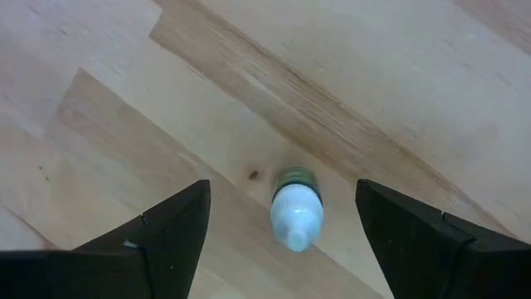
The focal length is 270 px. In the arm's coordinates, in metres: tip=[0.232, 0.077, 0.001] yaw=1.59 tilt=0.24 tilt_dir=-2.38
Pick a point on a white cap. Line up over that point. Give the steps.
White cap: pixel (297, 207)
Spot straight below the gripper: (290, 195)
Error right in the image: about 0.004 m
Error up in the image: about 0.005 m, after correcting for the viewing angle (in raw pixels, the point is below the landing spot)
Image right, in the arm's axes = (cos(yaw), sin(yaw)) = (cos(1.59), sin(1.59)) = (-0.019, 1.000)
Image up, in the arm's axes = (-sin(yaw), cos(yaw)) = (-1.000, -0.019)
Move = error right * image right + error up * image up = 0.004 * (-0.019, 1.000) + 0.005 * (-1.000, -0.019) = (-0.005, 0.004) m
Target = tip + move = (0.232, 0.077) + (-0.005, 0.004) = (0.227, 0.081) m
Length of the move = sqrt((-0.005)^2 + 0.004^2) = 0.006 m
Lined up already (within 0.02 m)? 0.006 < 0.02, so yes
